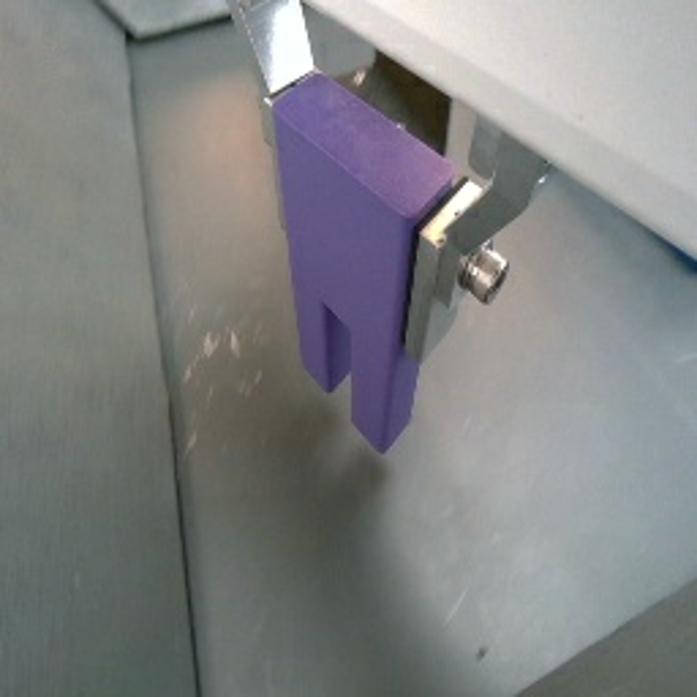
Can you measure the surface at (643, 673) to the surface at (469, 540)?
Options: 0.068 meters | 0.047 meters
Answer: 0.068 meters
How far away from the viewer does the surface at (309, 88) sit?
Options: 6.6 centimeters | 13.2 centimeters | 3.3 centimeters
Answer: 13.2 centimeters
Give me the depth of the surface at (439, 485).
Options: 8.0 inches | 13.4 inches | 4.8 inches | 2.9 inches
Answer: 8.0 inches
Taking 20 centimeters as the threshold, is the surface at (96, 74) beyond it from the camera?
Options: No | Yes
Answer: Yes
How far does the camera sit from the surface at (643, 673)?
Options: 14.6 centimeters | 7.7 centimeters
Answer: 14.6 centimeters
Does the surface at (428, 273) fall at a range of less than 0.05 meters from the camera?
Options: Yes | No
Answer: No
